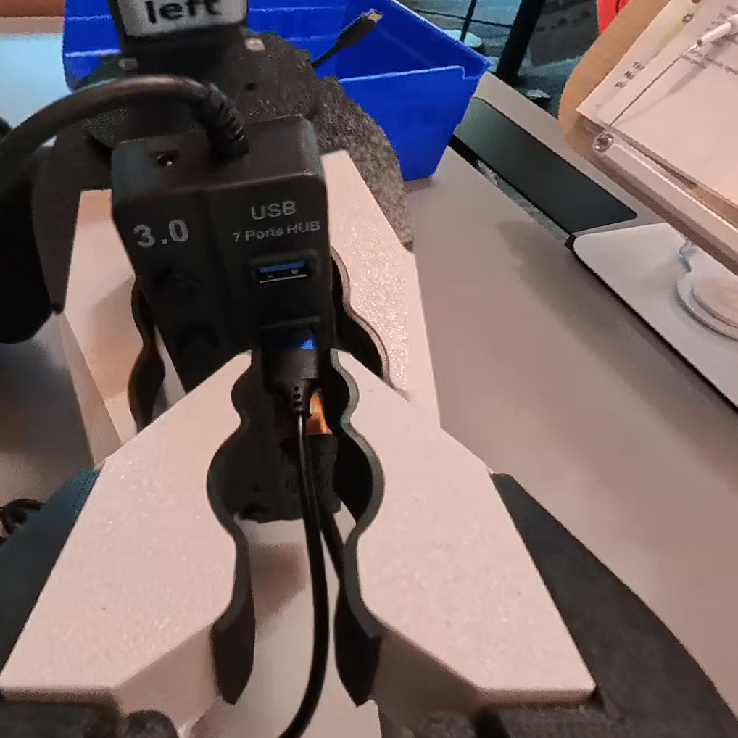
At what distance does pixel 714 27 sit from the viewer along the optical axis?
1.362 ft

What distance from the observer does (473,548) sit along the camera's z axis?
0.081 m

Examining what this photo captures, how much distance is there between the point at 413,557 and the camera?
3.10 inches

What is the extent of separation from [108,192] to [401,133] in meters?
0.384

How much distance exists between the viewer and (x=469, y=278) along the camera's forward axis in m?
0.479

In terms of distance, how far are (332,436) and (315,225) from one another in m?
0.050

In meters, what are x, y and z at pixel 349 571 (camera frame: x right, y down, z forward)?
(-0.003, 0.027, 0.075)

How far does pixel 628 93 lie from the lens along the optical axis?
1.427 ft

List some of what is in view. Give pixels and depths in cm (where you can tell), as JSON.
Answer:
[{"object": "black USB plug", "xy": [289, 362], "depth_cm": 13.9}, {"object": "blue bin", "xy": [413, 67]}]

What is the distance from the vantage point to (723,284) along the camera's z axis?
1.738ft

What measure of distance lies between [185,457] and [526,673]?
58mm

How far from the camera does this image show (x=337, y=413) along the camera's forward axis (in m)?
0.123

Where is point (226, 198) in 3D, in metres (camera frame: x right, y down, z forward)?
(-0.029, -0.033, 0.115)

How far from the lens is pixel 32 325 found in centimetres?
28.9

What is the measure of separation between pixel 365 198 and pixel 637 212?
52.1 cm
